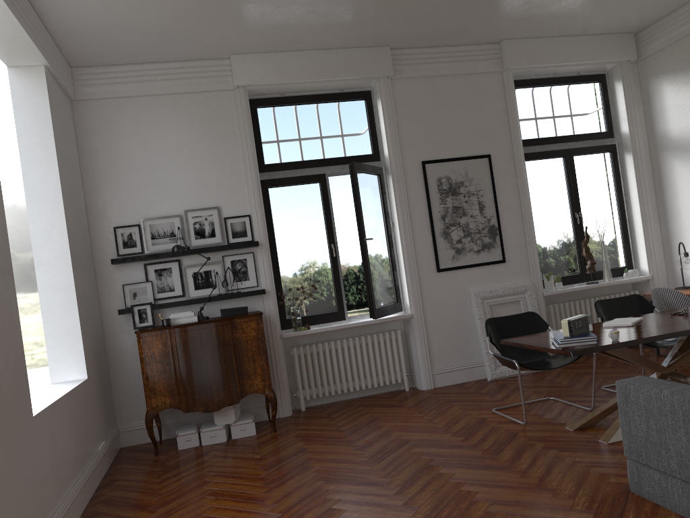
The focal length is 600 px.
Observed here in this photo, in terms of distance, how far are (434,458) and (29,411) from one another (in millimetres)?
2787

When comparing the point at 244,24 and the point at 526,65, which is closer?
the point at 244,24

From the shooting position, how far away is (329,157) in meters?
7.11

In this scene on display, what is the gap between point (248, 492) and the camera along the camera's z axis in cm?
435

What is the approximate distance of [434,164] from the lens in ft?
23.2

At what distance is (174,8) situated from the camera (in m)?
5.26

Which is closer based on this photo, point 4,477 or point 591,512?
point 4,477

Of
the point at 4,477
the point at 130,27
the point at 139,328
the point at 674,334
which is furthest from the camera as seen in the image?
the point at 139,328

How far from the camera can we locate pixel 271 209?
6930mm

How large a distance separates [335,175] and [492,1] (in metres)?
2.51

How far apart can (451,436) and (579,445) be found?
106cm

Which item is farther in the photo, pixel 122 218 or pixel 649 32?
pixel 649 32

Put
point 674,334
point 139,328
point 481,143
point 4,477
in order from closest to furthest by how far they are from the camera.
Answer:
point 4,477
point 674,334
point 139,328
point 481,143

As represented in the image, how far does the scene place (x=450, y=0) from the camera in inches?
232

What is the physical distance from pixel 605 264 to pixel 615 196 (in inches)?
39.0

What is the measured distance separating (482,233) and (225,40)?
361 centimetres

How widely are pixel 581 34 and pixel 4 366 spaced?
7.19 metres

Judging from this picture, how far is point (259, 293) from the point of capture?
21.1 feet

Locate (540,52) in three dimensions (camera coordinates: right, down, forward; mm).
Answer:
(2376, -2675, 7277)

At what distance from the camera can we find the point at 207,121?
257 inches

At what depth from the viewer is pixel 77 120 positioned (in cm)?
624

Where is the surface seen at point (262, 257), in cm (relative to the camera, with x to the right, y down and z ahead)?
(-91, -15, 658)

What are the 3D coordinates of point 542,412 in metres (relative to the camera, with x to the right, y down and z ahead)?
(1.77, 1.26, 5.35)
